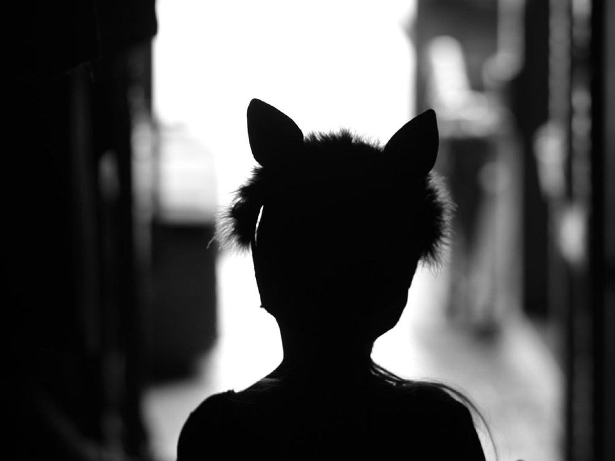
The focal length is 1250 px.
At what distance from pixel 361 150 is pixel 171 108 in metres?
8.26

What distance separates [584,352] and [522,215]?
10.9ft

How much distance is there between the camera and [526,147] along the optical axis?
6023 mm

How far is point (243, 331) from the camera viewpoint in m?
6.20

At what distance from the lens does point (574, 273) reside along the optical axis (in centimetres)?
331

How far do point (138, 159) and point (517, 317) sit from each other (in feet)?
7.26

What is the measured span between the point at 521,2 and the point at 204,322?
1.99 meters

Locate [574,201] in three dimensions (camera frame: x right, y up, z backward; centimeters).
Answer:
(75, 8, -346)

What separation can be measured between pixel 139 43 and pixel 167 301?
3747 millimetres

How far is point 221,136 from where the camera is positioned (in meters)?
9.34

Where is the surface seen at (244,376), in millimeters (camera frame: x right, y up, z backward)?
(-258, -596, -5103)

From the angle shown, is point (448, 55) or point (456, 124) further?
point (448, 55)

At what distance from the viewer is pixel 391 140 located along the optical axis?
3.97ft

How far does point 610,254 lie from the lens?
282 centimetres

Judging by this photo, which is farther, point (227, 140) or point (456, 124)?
point (227, 140)

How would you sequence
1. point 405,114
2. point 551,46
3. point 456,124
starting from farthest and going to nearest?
point 405,114
point 456,124
point 551,46

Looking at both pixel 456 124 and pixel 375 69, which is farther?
pixel 375 69

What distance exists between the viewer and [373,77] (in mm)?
9246

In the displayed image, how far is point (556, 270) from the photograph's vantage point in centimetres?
546

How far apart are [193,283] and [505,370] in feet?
4.65

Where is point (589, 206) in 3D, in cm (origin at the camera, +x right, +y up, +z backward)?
(64, 6, -282)

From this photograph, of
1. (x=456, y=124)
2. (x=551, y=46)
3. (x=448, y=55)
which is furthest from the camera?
(x=448, y=55)

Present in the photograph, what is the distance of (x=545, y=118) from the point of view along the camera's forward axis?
555cm
